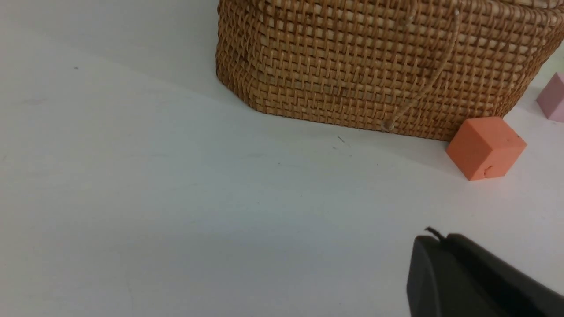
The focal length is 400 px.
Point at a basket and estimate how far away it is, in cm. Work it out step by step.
Location: (343, 66)
Opposite edges: (215, 70), (539, 70)
Apparent size = 539 - 215 = 324 px
True size ≈ 24.0 cm
Distance from the camera = focal length × true size / apparent size = 400 × 24.0 / 324 = 29.6 cm
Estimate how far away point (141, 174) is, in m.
0.246
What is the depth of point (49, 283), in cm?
18.8
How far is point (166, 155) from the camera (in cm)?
26.2
